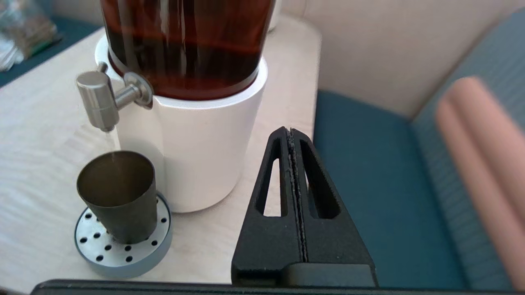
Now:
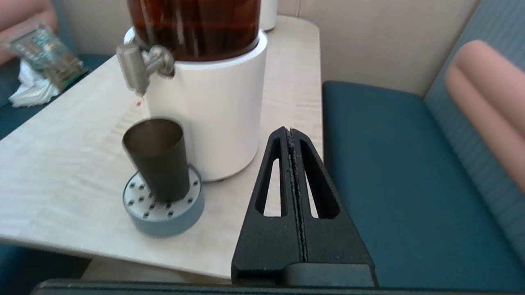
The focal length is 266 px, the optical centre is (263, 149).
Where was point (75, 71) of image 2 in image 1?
[45, 37]
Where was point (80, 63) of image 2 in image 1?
[53, 28]
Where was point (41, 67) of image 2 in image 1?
[6, 26]
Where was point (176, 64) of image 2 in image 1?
[155, 98]
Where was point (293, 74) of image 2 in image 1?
[287, 88]
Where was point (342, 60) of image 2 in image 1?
[338, 71]
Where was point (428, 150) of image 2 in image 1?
[408, 179]
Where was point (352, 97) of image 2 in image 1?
[343, 111]
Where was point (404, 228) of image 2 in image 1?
[375, 260]
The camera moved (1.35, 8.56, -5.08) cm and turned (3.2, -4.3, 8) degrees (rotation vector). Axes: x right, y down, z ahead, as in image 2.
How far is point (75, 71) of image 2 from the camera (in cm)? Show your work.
Match in image 1: (45, 37)
Lens distortion: small
Corrected for the turn = (45, 37) rotated by (-3.2, 4.3, -8) degrees = (69, 87)
Parallax in y = 87 − 71 = 16 px
Pixels from centre = 87 − 149 = -62 px
Depth = (focal length × move down − pixels from centre × move ahead) / parallax = (266 × 8.56 − (-62) × (-5.08)) / 16 = (2276.96 − 314.96) / 16 = 1962 / 16 = 122.6 cm
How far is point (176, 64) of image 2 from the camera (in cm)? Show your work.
Match in image 1: (155, 98)
Lens distortion: small
Corrected for the turn = (155, 98) rotated by (-3.2, 4.3, -8) degrees = (174, 128)
Parallax in y = 128 − 64 = 64 px
Pixels from centre = 128 − 149 = -21 px
Depth = (focal length × move down − pixels from centre × move ahead) / parallax = (266 × 8.56 − (-21) × (-5.08)) / 64 = (2276.96 − 106.68) / 64 = 2170.28 / 64 = 33.9 cm
